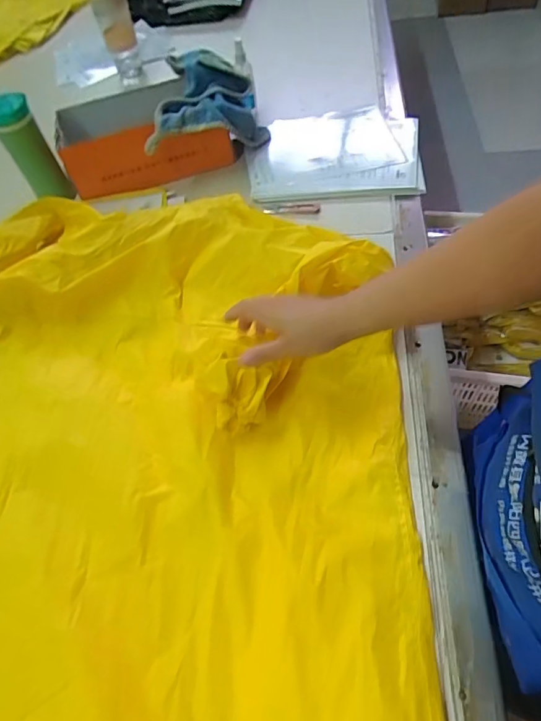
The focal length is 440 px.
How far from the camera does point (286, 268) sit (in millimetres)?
647

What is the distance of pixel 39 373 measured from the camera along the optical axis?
0.577m

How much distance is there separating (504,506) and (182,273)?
0.504 m

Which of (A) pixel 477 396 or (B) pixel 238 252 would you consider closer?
(B) pixel 238 252

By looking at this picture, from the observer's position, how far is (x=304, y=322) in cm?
43.6

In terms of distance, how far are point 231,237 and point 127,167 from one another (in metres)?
0.284

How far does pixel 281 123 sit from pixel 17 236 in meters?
0.581

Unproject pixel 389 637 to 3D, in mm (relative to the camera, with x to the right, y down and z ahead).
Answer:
(107, 250, 399)

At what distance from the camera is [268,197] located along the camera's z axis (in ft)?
2.586

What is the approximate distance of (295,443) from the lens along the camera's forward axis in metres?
0.519

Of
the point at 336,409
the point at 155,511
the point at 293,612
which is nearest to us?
the point at 293,612

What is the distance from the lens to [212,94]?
30.21 inches

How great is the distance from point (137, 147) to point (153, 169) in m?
0.058

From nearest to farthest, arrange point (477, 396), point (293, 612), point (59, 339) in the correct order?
point (293, 612)
point (59, 339)
point (477, 396)

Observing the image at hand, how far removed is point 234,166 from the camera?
2.761 ft

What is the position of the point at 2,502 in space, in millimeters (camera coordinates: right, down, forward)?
(-287, 152, 476)

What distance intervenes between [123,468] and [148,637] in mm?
170

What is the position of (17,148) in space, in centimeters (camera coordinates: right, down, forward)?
(-42.7, -35.9, 74.8)

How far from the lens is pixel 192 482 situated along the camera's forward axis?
0.492 m

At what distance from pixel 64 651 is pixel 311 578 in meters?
0.240

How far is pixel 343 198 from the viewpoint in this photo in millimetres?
785

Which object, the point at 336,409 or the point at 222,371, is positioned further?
the point at 336,409

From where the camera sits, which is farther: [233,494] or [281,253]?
[281,253]
